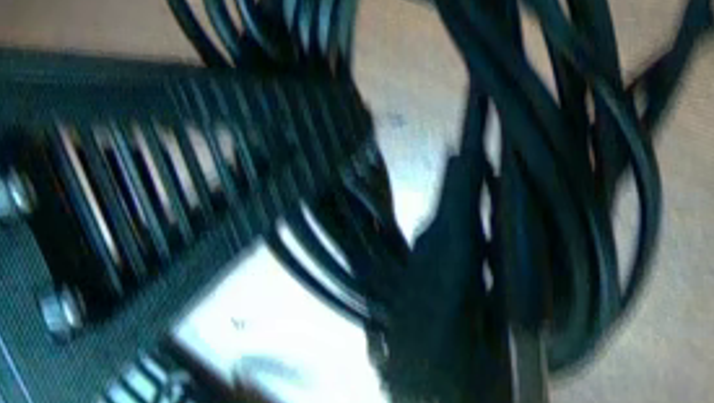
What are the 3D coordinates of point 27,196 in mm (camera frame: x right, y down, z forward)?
(-51, -1, 144)

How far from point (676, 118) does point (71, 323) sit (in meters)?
0.24

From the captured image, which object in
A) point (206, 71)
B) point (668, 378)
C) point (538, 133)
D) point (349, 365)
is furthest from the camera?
point (349, 365)

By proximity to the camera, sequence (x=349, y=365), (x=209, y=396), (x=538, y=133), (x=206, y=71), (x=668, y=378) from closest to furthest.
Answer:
(x=538, y=133) → (x=206, y=71) → (x=668, y=378) → (x=349, y=365) → (x=209, y=396)

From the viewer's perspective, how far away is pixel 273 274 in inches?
19.85

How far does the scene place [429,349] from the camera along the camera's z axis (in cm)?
14.5

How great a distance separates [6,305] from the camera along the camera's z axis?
5.69 inches

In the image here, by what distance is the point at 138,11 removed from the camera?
60.2cm

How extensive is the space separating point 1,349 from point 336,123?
6.8 centimetres

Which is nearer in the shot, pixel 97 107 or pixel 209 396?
pixel 97 107

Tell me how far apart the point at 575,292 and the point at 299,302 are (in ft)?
1.16

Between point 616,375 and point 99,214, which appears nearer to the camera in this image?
point 99,214

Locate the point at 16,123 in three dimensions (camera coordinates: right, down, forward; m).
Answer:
(-0.052, -0.012, 0.142)

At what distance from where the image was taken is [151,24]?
592 millimetres

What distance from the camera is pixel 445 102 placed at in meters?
0.40

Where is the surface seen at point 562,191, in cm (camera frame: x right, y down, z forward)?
(3.4, -0.2, 13.7)

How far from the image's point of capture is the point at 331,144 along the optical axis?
0.17 metres

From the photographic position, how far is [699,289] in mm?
313

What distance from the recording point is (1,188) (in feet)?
0.47

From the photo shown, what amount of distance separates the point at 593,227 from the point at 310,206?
5.7 cm

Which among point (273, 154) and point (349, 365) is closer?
point (273, 154)

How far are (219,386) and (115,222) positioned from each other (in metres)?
0.41

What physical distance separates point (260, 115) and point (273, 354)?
14.30 inches
